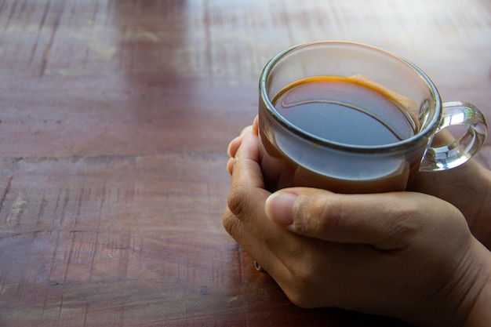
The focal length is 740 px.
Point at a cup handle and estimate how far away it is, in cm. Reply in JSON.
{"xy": [460, 143], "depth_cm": 36.5}
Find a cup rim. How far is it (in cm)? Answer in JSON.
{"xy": [340, 144], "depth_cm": 31.2}
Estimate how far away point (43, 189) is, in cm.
41.3
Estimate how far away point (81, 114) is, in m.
0.466
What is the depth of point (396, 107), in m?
0.379
